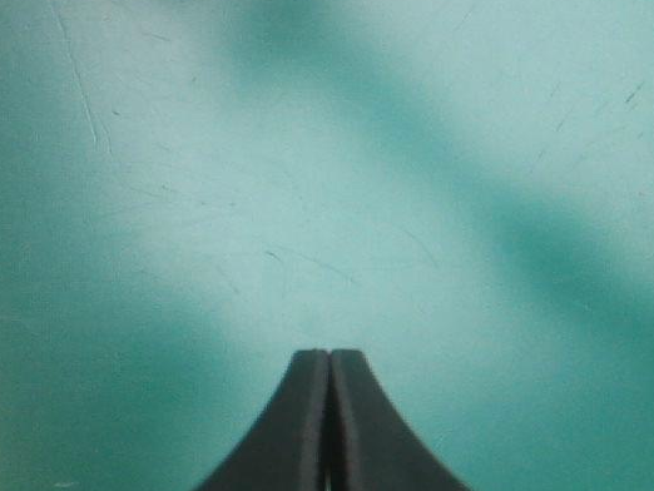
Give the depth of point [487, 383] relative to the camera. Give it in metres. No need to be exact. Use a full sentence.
Point [487, 383] has a depth from the camera of 0.33 m.

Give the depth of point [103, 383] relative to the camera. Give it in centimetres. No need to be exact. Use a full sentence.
In camera coordinates, point [103, 383] has a depth of 28 cm.

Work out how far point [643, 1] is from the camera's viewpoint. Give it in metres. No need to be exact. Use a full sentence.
Relative to the camera, point [643, 1] sits at a depth of 0.37 m.

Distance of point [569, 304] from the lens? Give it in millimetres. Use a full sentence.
The depth of point [569, 304] is 342 mm.

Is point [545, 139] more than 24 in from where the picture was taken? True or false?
False.

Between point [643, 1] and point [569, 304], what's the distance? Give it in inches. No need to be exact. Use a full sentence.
A straight line from point [643, 1] to point [569, 304] would be 7 in long.

